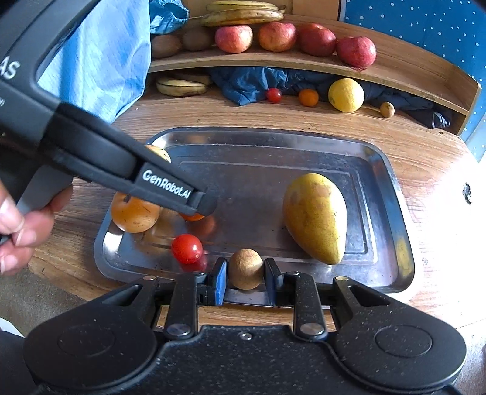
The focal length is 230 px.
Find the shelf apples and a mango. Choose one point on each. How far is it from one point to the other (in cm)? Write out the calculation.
Shelf apples: pixel (234, 38), depth ~ 27.9 cm
Mango: pixel (316, 217), depth ~ 15.4 cm
Difference in the image plane ~ 27.8 cm
Depth difference = 27.9 - 15.4 = 12.5 cm
Straight-line distance = sqrt(difference in the image plane**2 + depth difference**2) = sqrt(27.8**2 + 12.5**2) = 30.5 cm
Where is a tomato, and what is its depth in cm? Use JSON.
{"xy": [187, 248], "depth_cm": 16.9}
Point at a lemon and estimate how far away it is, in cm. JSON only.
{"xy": [345, 95], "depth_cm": 28.1}
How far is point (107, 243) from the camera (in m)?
0.181
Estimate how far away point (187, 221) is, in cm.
20.6
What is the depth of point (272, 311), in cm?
15.6
